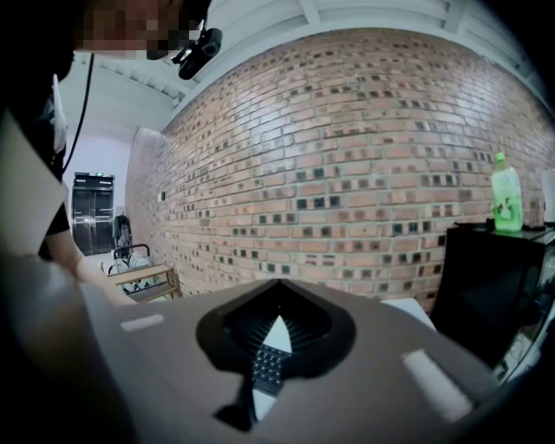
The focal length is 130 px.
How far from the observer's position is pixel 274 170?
60.4cm

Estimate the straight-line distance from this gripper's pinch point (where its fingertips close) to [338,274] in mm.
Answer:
501

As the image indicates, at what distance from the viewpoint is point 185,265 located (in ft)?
3.277

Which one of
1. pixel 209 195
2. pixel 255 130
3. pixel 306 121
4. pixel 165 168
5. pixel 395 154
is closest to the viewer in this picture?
pixel 395 154

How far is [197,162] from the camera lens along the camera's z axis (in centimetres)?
87.6

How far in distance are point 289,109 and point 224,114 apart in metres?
0.526

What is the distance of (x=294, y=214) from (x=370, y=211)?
12.29 inches

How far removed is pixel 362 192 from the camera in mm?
454

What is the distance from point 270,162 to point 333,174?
300 millimetres

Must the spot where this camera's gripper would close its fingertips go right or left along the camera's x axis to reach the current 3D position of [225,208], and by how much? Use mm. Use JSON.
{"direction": "left", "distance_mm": 318}

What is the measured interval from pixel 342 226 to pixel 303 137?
429 millimetres

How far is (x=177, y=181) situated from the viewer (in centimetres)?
102.4

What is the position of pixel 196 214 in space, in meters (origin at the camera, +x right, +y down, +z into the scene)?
(-0.619, -0.018, 0.878)

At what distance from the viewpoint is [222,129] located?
2.490 feet

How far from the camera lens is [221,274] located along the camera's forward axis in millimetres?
784

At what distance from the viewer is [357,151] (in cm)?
45.1

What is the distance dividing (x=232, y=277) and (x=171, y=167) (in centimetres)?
129.3

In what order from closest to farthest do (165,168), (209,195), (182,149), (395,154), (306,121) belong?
(395,154) → (306,121) → (209,195) → (182,149) → (165,168)

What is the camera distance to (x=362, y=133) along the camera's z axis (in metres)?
0.435

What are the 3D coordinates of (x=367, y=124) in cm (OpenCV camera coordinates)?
(37.0, -39.2, 42.2)

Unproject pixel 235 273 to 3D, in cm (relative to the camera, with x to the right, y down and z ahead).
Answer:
(-26.6, 34.1, 72.9)

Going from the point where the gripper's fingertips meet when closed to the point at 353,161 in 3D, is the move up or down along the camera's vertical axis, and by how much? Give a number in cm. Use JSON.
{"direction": "up", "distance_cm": 27.5}

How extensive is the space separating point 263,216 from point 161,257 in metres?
1.628

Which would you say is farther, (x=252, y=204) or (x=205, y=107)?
(x=205, y=107)

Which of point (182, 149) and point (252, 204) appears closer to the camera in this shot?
point (252, 204)

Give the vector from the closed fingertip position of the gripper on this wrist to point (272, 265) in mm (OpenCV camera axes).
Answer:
(-27, 188, 515)

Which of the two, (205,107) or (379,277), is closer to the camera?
(379,277)
